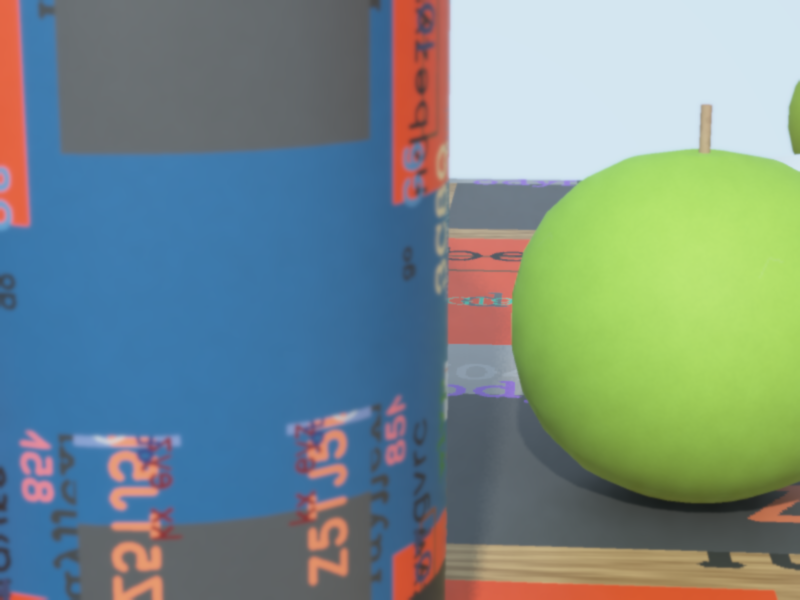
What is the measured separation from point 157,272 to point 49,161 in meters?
0.02

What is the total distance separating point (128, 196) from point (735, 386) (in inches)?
6.93

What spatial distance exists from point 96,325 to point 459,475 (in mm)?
205

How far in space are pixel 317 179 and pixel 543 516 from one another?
18.2 centimetres

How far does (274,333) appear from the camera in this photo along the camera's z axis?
7.96 inches

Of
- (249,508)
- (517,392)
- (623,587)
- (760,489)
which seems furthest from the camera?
(517,392)

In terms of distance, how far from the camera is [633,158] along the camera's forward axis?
37.3 centimetres

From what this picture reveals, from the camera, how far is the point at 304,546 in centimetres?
21.0

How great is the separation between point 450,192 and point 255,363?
0.56 m

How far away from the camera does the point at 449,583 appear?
1.091ft

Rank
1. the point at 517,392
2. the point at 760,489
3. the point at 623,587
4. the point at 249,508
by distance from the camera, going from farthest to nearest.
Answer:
the point at 517,392 > the point at 760,489 > the point at 623,587 > the point at 249,508

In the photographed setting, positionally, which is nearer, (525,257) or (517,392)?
(525,257)

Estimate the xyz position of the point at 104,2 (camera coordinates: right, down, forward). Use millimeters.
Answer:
(-32, -33, 189)

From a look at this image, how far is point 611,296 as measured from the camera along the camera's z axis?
34.5cm

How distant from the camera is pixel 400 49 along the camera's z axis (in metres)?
0.21

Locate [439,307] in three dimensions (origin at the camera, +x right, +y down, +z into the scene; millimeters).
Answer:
(5, 1, 225)

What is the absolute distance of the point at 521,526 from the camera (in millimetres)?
362

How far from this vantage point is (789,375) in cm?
34.0

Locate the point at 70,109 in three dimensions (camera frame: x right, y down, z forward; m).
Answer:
(-0.037, -0.021, 0.192)

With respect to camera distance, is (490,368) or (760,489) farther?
(490,368)

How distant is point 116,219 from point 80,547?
0.04m

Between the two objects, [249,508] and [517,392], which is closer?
[249,508]

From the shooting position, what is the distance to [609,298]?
345mm
